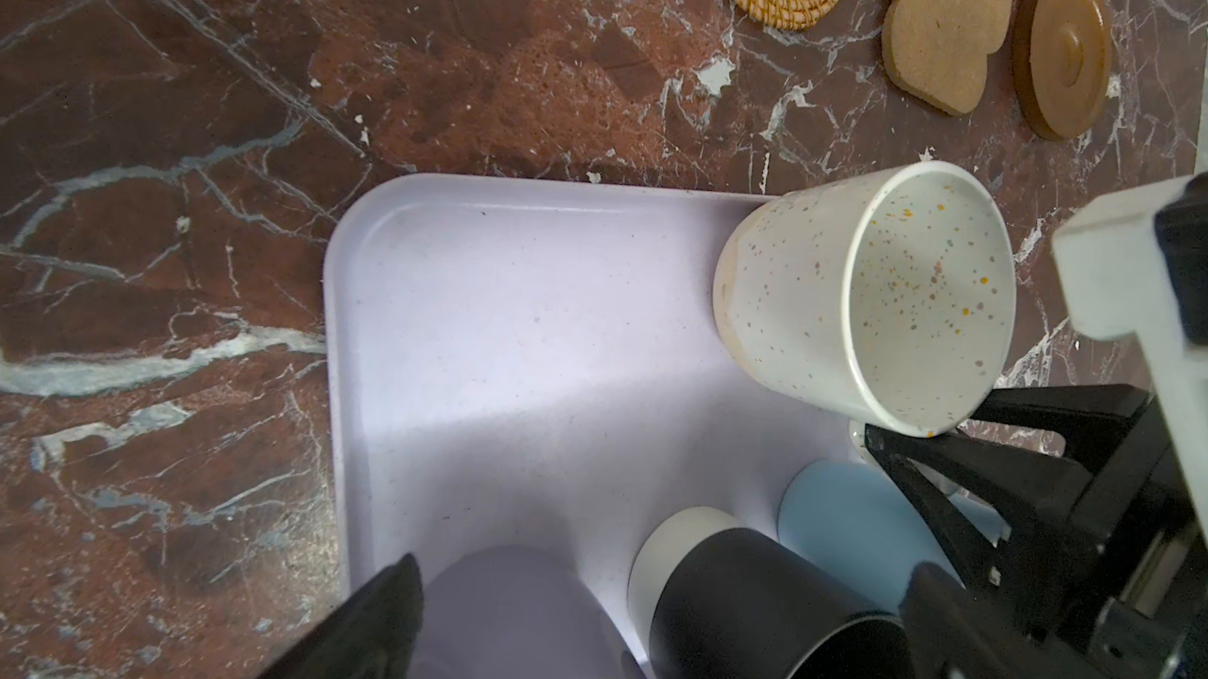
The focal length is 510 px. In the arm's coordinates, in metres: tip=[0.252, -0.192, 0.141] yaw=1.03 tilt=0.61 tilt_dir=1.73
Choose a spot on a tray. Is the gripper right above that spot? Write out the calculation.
Tray: at (545, 404)
Where the gripper would land: (505, 409)
Error right in the picture: about 0.017 m
Error up in the picture: about 0.001 m
Picture right, in the arm's axes = (cos(yaw), sin(yaw)) = (cos(1.03), sin(1.03)) = (0.515, 0.857)
Picture up, in the arm's axes = (-sin(yaw), cos(yaw)) = (-0.857, 0.515)
Move = error right * picture right + error up * picture up = 0.017 * (0.515, 0.857) + 0.001 * (-0.857, 0.515) = (0.008, 0.015) m
Target = tip + move = (0.252, -0.192) + (0.008, 0.015) = (0.260, -0.177) m
Distance to move = sqrt(0.008^2 + 0.015^2) = 0.017 m
Lined up (within 0.02 m)? 0.017 < 0.02, so yes
